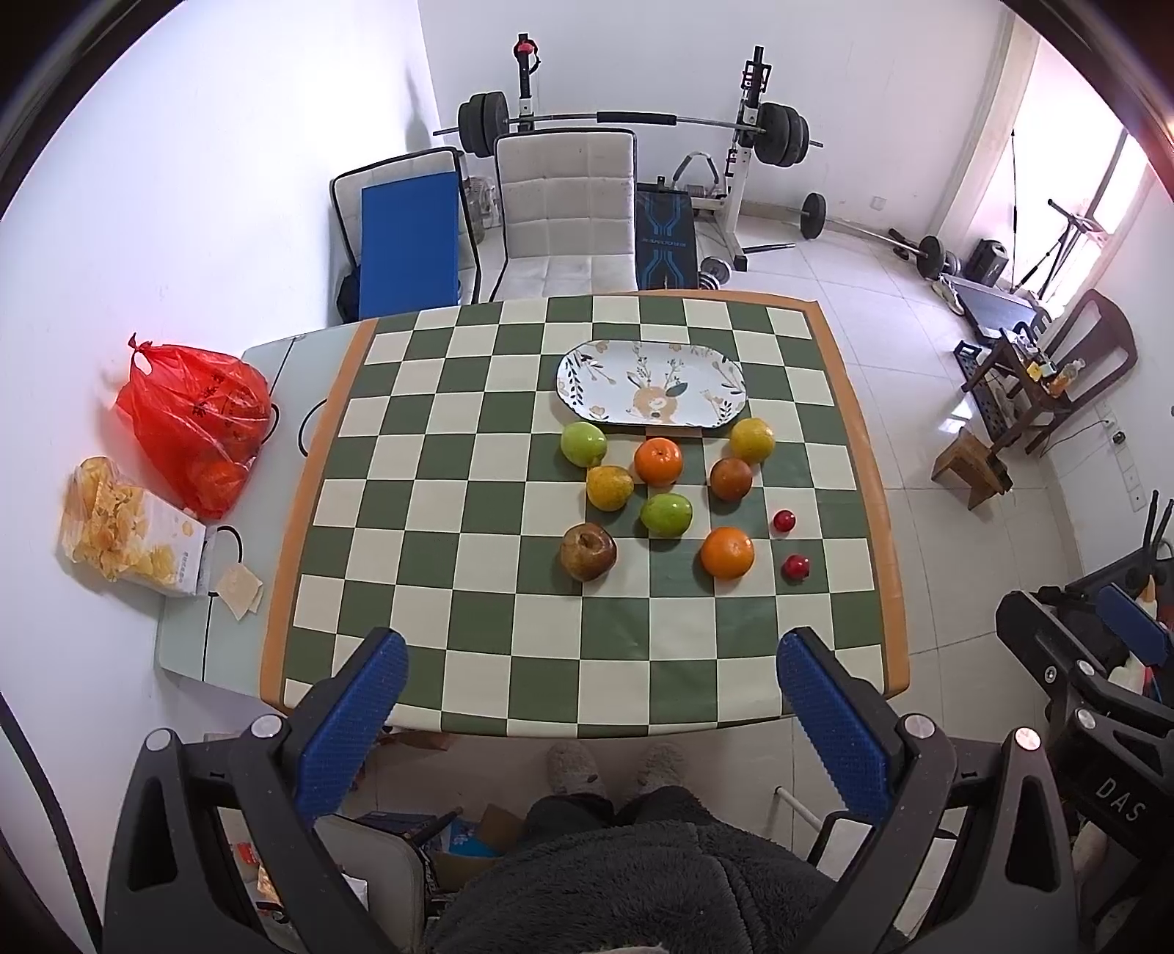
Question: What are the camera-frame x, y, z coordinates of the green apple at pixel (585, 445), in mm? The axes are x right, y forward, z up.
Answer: (-6, 562, 66)

